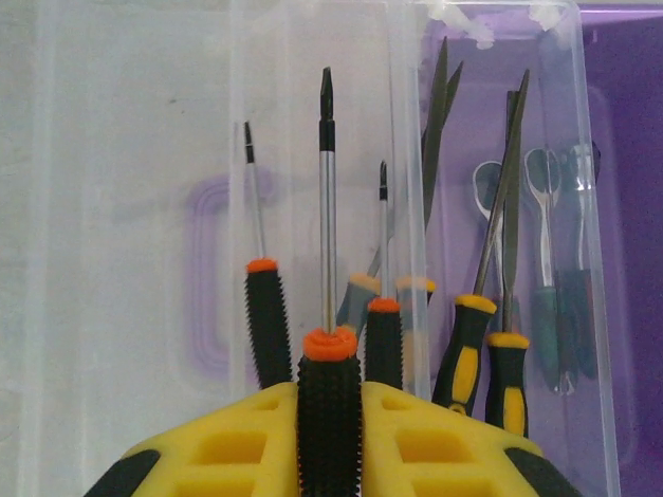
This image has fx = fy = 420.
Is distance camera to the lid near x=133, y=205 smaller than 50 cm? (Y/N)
Y
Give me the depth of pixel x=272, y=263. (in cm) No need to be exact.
14 cm
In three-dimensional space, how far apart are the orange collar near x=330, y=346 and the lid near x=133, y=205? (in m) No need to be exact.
0.22 m
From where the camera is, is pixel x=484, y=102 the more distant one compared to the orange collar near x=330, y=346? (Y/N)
Y
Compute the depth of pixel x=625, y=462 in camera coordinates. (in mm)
254 mm
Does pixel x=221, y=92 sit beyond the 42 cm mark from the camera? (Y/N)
N
